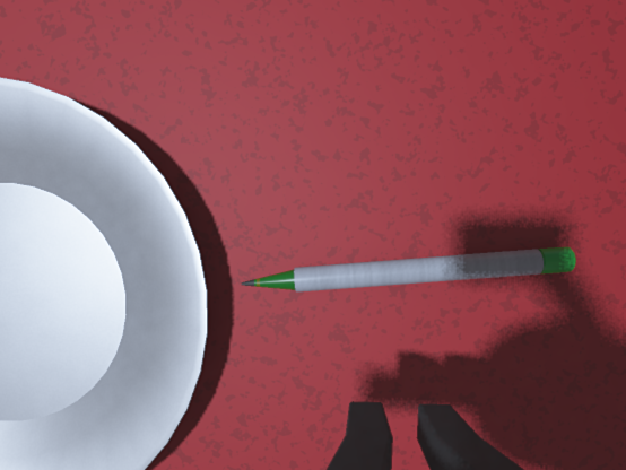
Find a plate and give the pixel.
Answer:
(67,305)

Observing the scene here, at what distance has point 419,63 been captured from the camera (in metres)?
0.186

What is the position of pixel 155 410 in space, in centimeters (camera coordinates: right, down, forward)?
(-6.4, 7.1, 17.6)

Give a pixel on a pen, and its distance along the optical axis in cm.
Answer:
[420, 270], 17.7 cm

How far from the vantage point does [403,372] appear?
0.189 metres

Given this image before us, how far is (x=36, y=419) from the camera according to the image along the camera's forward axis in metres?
0.191

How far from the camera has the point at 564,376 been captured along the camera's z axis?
18.7cm

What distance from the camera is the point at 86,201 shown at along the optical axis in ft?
0.608

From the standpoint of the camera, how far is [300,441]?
0.628 feet

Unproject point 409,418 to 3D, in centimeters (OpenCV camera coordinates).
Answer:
(4.3, 8.1, 18.9)

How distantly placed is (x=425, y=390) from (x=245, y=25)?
0.175 meters

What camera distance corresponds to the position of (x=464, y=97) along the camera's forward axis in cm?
18.6

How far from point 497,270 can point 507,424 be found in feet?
0.231

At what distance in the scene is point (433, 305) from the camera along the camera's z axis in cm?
18.8

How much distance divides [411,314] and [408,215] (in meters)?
0.043
